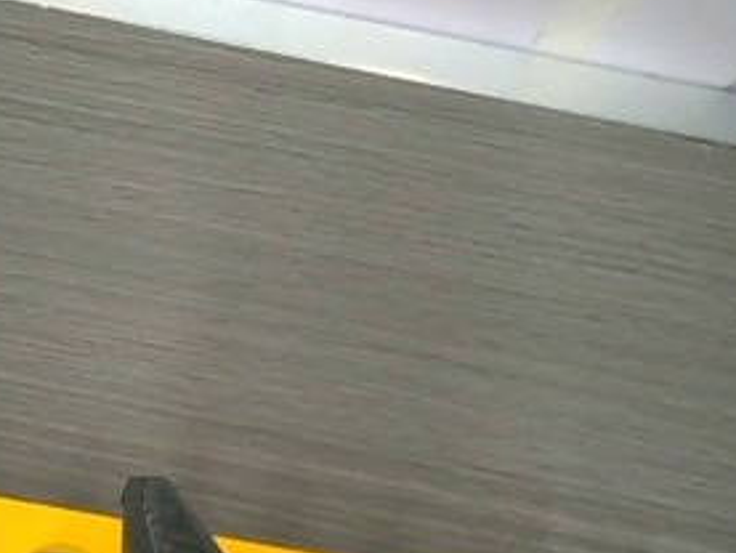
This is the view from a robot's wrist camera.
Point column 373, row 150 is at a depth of 42.7 centimeters.
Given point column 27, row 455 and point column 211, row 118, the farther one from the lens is point column 211, row 118.
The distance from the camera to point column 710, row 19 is 44.8 centimeters.
